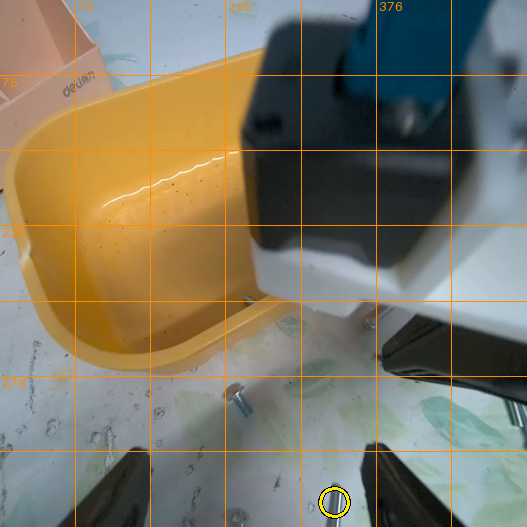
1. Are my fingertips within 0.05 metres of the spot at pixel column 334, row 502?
no
